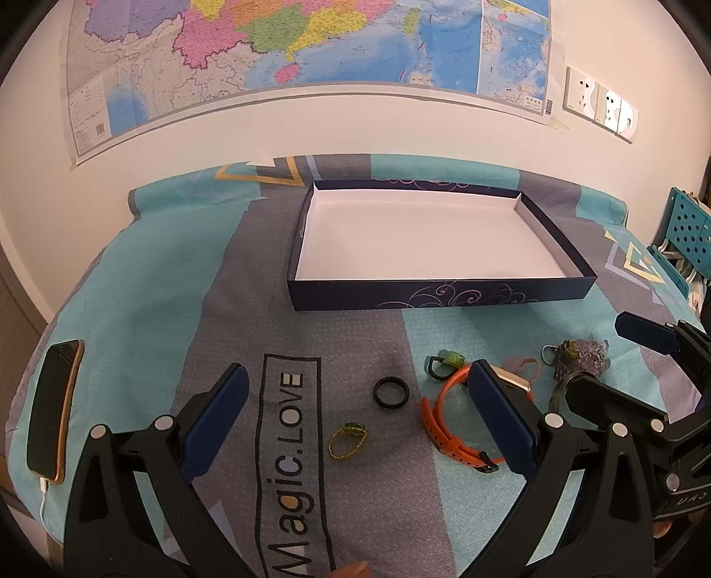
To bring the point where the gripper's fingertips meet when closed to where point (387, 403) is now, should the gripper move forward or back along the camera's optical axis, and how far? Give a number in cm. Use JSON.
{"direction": "forward", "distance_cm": 2.7}

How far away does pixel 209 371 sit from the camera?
0.166 meters

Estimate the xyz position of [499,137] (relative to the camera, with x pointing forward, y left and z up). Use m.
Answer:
(0.350, -0.230, 0.241)

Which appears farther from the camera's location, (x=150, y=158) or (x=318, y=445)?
(x=150, y=158)

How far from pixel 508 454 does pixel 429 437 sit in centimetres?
8.0

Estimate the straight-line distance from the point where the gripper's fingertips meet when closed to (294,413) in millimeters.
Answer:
60

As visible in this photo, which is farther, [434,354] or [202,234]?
[202,234]

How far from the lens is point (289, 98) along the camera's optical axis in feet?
1.025

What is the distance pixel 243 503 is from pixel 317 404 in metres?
0.079

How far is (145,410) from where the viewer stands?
0.136 meters

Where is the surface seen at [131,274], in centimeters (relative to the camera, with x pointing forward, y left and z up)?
(24.1, 26.6, 1.5)

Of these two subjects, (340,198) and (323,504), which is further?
(340,198)

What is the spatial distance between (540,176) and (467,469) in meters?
0.478

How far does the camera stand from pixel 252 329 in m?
0.196

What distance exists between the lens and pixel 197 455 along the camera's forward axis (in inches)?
2.37

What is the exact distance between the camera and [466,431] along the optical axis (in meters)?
0.140

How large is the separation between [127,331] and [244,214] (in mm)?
205

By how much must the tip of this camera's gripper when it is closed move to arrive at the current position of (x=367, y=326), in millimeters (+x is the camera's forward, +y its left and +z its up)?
(70, -8, 6)

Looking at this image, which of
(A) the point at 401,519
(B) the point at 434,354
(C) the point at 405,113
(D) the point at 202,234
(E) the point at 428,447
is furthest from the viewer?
(C) the point at 405,113

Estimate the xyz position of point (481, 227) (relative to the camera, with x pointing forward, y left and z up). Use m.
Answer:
(0.302, -0.150, 0.071)

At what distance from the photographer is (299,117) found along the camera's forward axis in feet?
1.093

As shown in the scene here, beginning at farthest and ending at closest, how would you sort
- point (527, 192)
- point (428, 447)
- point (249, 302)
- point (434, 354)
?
1. point (527, 192)
2. point (249, 302)
3. point (434, 354)
4. point (428, 447)

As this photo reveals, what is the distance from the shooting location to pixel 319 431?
142 mm

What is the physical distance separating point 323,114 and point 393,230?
0.209 metres

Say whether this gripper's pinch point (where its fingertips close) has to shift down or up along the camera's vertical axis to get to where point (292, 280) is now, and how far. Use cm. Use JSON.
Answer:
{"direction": "up", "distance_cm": 3.9}

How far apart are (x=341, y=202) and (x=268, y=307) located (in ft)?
0.591

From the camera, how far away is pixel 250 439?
134 mm
